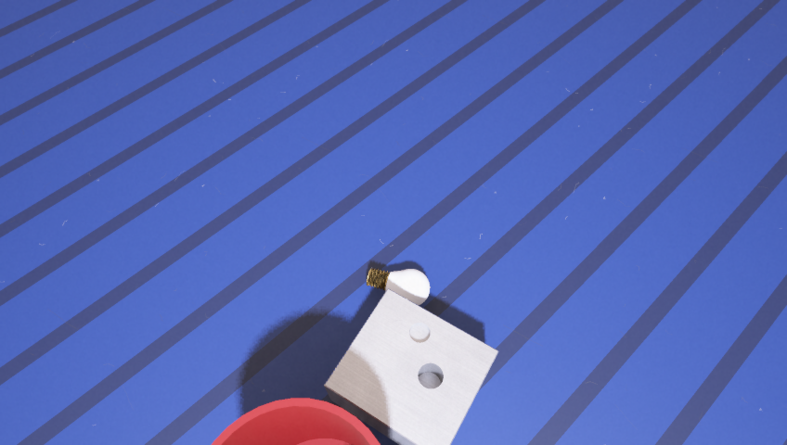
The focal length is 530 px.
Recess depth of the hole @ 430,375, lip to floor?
About 1.8 cm

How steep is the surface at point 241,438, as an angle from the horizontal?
About 90°

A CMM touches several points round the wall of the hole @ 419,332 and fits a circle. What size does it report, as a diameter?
About 1.1 cm

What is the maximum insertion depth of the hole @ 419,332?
About 0.4 cm

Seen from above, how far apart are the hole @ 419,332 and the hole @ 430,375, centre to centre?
About 2.2 cm

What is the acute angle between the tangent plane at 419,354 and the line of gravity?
About 90°

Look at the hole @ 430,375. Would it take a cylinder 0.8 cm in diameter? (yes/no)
Yes

